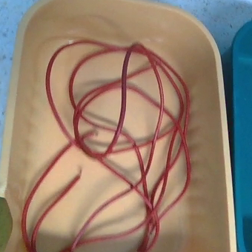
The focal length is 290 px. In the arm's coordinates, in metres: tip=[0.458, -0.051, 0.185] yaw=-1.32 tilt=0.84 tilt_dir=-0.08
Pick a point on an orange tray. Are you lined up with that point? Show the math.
Orange tray: at (12, 124)
Spot straight below the gripper: (88, 207)
Error right in the image ≈ -0.059 m
Error up in the image ≈ 0.051 m
Image right, in the arm's axes = (cos(yaw), sin(yaw)) = (cos(-1.32), sin(-1.32)) = (0.248, -0.969)
Image up, in the arm's axes = (-sin(yaw), cos(yaw)) = (0.969, 0.248)
Move = error right × image right + error up × image up = -0.059 × (0.248, -0.969) + 0.051 × (0.969, 0.248) = (0.035, 0.070) m
Goal = tip + move = (0.458, -0.051) + (0.035, 0.070) = (0.493, 0.019) m
Distance to move = √(0.035² + 0.070²) = 0.078 m
Lined up (within 0.02 m)? 0.078 ≥ 0.02, so no
